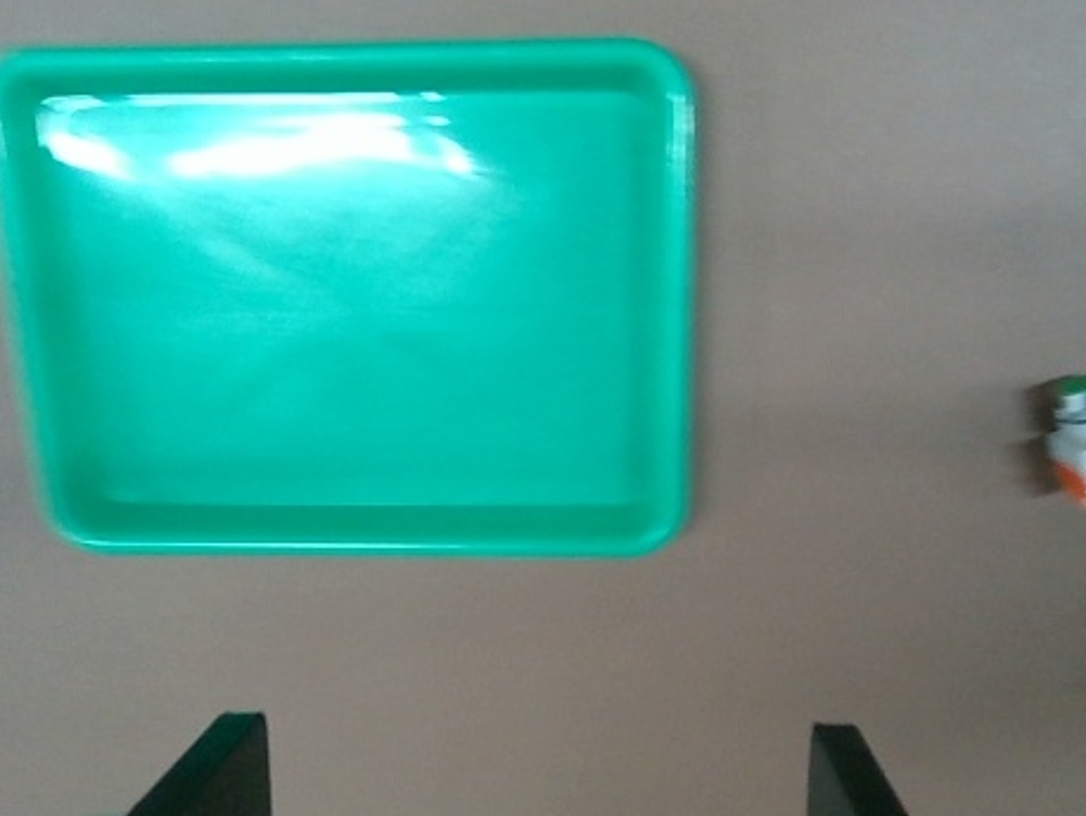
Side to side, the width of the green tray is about 33.9 centimetres.
